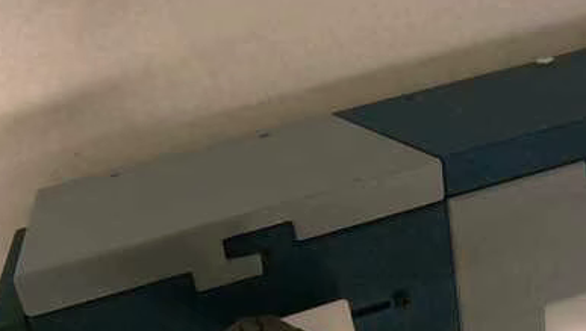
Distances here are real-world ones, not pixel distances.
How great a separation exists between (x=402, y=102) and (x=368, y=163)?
0.198 ft

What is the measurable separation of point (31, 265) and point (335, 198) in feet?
0.225

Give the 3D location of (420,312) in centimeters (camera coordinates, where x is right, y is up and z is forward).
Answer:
(3.1, -3.6, 16.2)

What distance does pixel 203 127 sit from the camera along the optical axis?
0.733ft

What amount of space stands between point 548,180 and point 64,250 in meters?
0.115

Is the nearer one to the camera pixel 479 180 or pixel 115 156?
pixel 479 180

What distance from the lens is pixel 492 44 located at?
0.249m

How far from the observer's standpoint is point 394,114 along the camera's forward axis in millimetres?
202

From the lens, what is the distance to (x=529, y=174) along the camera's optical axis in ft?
0.536

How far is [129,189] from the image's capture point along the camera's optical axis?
175 mm

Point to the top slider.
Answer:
(329,327)

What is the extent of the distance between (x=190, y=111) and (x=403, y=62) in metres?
0.077

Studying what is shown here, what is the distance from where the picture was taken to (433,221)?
158 mm

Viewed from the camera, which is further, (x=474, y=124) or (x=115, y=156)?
(x=115, y=156)

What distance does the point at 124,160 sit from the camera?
0.218 meters

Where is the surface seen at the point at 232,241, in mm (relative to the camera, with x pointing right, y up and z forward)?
(-14, -17, 144)

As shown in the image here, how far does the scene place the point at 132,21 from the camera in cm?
21.0

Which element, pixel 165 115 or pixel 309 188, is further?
pixel 165 115
